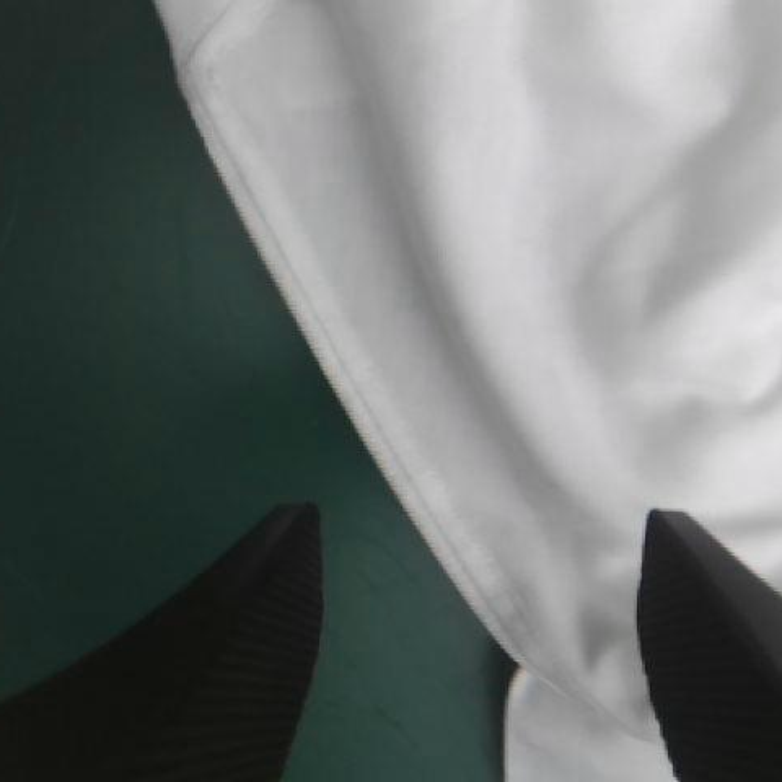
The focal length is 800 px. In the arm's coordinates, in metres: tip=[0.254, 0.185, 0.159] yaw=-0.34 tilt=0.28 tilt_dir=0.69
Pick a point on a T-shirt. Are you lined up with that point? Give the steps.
T-shirt: at (639, 245)
Going straight down, the gripper lands at: (436, 460)
Offset right in the image ≈ 0.045 m
Offset up in the image ≈ 0.050 m
Image right, in the arm's axes = (cos(yaw), sin(yaw)) = (cos(-0.34), sin(-0.34)) = (0.943, -0.333)
Image up, in the arm's axes = (-sin(yaw), cos(yaw)) = (0.333, 0.943)
Move = offset right × image right + offset up × image up = 0.045 × (0.943, -0.333) + 0.050 × (0.333, 0.943) = (0.059, 0.032) m
Goal = tip + move = (0.254, 0.185) + (0.059, 0.032) = (0.313, 0.217) m
Length of the move = √(0.059² + 0.032²) = 0.067 m
Lined up (within 0.02 m)? 0.067 ≥ 0.02, so no
